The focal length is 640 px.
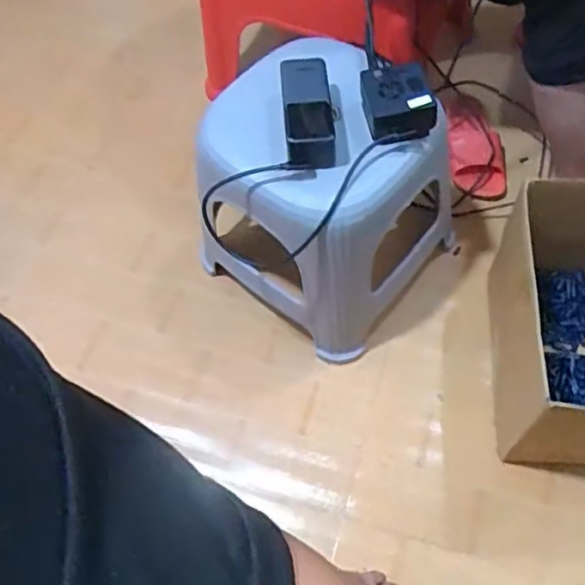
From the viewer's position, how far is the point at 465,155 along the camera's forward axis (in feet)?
3.429

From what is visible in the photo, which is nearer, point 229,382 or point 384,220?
point 384,220

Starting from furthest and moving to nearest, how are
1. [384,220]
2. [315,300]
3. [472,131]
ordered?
[472,131] > [315,300] > [384,220]

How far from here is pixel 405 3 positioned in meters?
0.871

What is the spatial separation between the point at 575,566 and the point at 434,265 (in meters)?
0.452

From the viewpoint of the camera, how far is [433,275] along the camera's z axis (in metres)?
0.997

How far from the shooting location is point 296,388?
90.9cm

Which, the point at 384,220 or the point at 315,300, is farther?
the point at 315,300

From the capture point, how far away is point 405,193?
74.8 centimetres

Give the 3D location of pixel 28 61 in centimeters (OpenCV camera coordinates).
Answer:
(-52.9, -47.4, 132.5)

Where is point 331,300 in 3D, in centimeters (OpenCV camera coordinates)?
(5.5, 0.8, 84.5)

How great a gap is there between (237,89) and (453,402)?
514 millimetres

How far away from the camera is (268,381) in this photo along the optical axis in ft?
3.015

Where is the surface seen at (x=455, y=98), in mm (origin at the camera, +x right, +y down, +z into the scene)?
(284, -336, 1055)

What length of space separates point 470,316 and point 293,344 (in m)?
0.265

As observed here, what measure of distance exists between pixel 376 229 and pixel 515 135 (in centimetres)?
48.2

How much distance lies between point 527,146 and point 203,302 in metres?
0.616

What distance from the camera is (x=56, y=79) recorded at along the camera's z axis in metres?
1.280

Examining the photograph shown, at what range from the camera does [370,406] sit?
896mm

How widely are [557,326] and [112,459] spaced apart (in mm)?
789

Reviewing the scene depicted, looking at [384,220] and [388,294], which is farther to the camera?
[388,294]

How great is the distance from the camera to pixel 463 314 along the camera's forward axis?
93.4cm

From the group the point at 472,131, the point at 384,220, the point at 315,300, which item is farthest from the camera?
the point at 472,131
